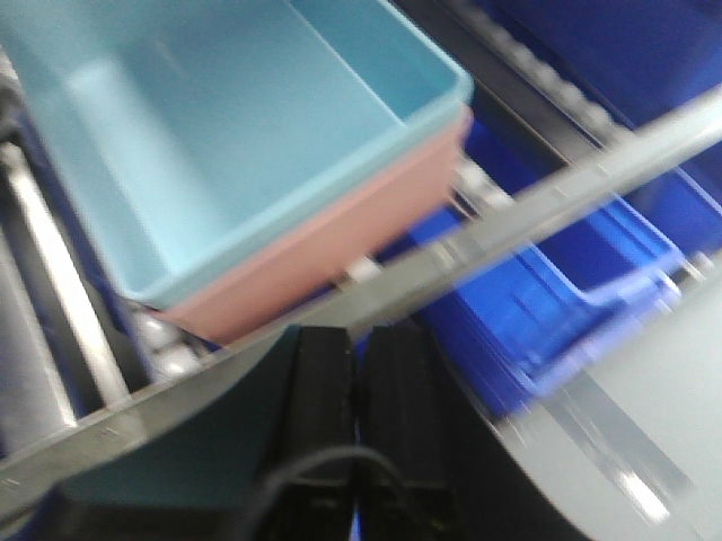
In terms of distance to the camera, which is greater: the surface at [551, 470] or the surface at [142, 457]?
surface at [551, 470]
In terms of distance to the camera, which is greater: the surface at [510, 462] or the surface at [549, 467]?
surface at [549, 467]
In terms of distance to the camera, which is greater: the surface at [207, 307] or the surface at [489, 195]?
surface at [489, 195]
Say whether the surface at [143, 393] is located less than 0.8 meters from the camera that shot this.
Yes
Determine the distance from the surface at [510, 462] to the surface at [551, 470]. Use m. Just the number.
1.150
